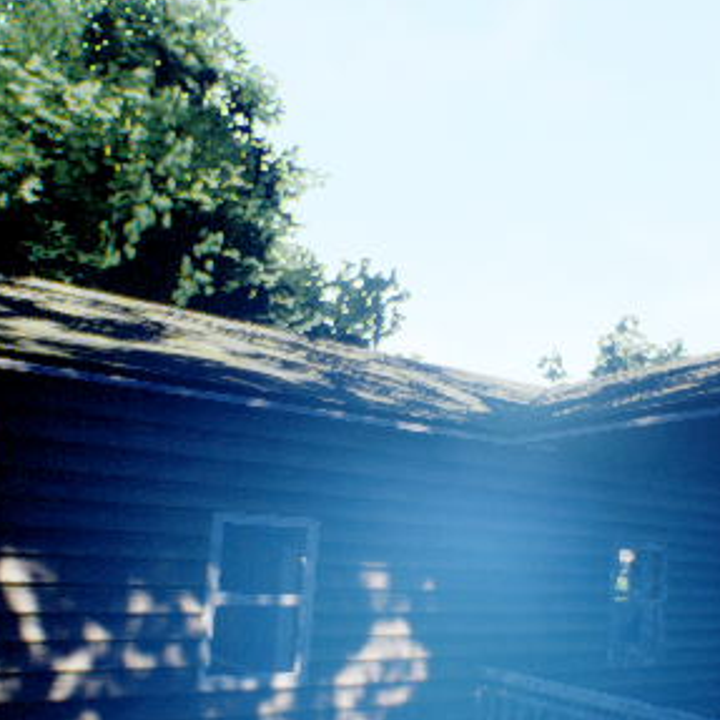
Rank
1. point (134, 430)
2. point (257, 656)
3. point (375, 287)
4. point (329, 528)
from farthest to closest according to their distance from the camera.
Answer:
point (375, 287) → point (257, 656) → point (329, 528) → point (134, 430)

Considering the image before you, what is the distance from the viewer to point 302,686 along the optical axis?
762 cm

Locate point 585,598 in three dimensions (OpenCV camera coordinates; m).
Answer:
(2.79, 2.96, 9.29)

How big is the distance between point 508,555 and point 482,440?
207 cm

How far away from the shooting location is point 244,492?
7754mm

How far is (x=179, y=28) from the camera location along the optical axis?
37.1 metres

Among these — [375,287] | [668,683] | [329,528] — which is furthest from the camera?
[375,287]

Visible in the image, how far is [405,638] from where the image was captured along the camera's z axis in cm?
817

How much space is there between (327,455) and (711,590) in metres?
6.05

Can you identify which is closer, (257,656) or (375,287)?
(257,656)

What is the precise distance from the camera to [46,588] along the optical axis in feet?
22.7

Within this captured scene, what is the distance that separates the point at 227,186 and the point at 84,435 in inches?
904

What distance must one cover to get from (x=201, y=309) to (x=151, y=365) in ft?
84.8

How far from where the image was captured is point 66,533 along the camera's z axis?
7063 millimetres

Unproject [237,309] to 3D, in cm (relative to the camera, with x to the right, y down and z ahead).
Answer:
(-433, -164, 3224)

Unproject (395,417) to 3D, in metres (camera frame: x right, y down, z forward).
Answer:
(0.35, 0.55, 7.14)

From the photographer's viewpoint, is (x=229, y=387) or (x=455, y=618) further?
(x=455, y=618)

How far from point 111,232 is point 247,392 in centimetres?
2453

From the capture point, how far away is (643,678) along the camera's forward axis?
31.1 feet

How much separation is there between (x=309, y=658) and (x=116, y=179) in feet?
79.4

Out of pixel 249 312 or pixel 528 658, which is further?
pixel 249 312

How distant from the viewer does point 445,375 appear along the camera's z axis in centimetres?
1319

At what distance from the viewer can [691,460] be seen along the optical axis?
868cm
